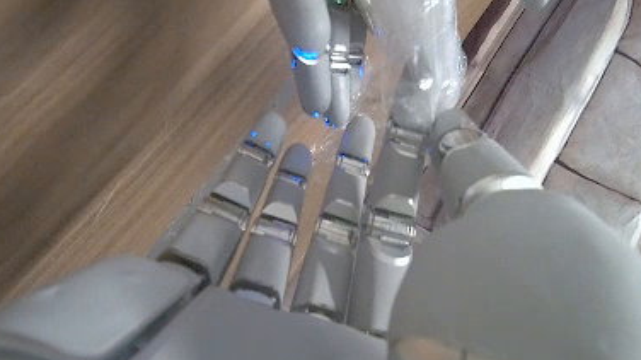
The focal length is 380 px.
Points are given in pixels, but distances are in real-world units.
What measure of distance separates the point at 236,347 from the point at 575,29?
73.6 cm

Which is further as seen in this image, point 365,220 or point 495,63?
point 495,63

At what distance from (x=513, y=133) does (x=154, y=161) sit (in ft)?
1.652

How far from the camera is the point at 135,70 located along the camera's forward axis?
0.252 metres

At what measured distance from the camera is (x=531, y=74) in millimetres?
595

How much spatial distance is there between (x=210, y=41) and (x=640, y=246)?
1.916 feet

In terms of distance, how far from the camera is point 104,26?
22.9 centimetres

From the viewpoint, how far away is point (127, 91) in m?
0.254

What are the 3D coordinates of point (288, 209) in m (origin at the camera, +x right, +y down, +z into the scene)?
(-0.010, 0.010, 0.134)

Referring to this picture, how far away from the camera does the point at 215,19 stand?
27.8 cm

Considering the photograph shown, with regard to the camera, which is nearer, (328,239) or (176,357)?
(176,357)

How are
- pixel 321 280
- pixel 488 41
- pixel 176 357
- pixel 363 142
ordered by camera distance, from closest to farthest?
1. pixel 176 357
2. pixel 321 280
3. pixel 363 142
4. pixel 488 41

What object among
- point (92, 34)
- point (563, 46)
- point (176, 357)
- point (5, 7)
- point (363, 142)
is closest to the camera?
point (176, 357)

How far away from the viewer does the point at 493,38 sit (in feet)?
2.188

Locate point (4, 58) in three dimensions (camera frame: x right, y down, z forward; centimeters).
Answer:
(-14.5, -5.0, 20.3)

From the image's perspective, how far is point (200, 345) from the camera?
66mm

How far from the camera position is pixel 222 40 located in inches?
11.43

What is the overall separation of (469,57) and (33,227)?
0.643m

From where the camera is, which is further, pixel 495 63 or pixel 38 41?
pixel 495 63

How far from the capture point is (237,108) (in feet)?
1.080

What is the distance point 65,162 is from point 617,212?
2.094ft

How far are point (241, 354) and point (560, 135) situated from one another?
626 millimetres

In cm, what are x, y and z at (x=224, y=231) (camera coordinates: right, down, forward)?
(-2.8, 1.5, 11.7)
